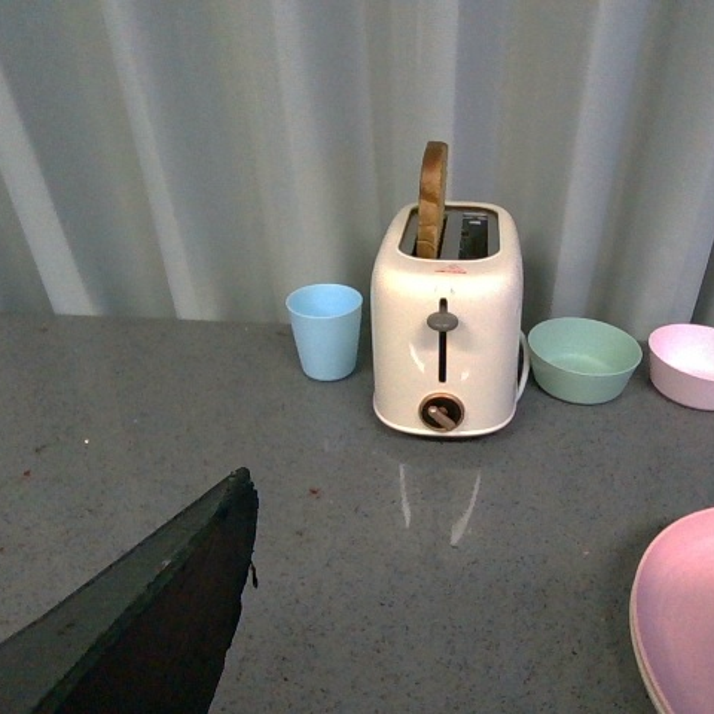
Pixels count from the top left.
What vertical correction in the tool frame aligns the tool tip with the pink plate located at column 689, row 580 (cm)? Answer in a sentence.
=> In the gripper frame, the vertical correction needed to align with the pink plate located at column 689, row 580 is 27.0 centimeters down.
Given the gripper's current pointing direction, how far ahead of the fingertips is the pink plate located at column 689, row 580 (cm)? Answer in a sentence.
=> The approach-axis offset between the TCP and the pink plate located at column 689, row 580 is 20.7 centimeters.
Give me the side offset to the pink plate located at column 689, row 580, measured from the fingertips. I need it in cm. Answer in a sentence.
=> The sideways correction needed to align the end effector with the pink plate located at column 689, row 580 is 16.4 centimeters right.
